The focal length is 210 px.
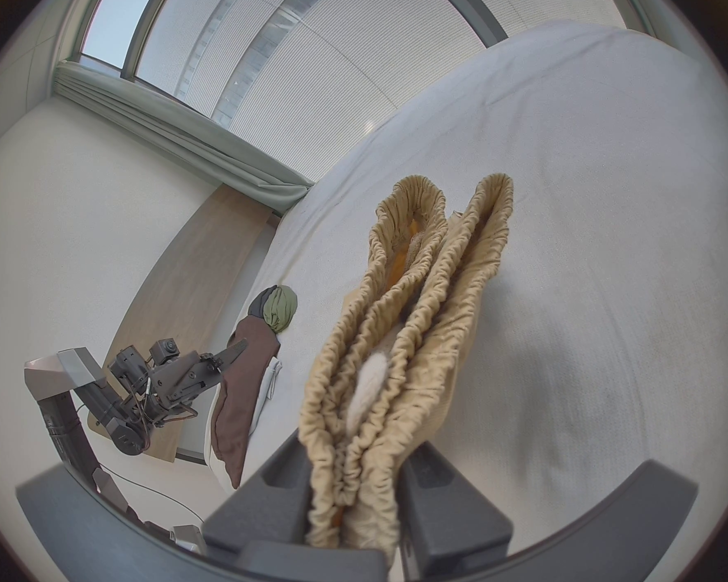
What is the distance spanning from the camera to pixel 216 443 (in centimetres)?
40.8

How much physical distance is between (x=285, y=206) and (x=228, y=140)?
52.2 cm

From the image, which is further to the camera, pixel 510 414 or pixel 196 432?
pixel 196 432

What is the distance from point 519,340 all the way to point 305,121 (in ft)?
4.519

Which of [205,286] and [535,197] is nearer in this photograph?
[535,197]

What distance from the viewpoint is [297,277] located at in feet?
1.862

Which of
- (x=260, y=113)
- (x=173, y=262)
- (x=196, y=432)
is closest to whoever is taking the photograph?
(x=196, y=432)

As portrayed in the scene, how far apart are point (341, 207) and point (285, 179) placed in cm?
82.3

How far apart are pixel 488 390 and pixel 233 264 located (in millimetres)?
1210

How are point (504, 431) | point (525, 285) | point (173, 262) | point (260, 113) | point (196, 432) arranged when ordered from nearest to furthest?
point (504, 431), point (525, 285), point (196, 432), point (173, 262), point (260, 113)

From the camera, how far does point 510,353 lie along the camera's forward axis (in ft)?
0.475

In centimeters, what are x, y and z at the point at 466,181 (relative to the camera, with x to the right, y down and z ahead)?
(14.7, -15.6, 26.9)

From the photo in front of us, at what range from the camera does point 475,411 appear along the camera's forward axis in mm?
142

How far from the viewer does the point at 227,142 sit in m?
0.907

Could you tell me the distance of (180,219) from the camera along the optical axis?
901 mm

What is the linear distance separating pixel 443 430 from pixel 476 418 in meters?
0.031

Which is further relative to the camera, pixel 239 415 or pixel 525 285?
pixel 239 415

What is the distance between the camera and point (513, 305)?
16.0 cm

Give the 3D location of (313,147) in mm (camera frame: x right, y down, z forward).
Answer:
(-294, -851, 1102)

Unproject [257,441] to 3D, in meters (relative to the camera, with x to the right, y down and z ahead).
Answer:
(-0.213, 0.304, 0.339)

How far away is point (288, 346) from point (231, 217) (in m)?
1.076

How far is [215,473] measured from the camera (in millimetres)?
436

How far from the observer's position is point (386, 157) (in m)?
0.549
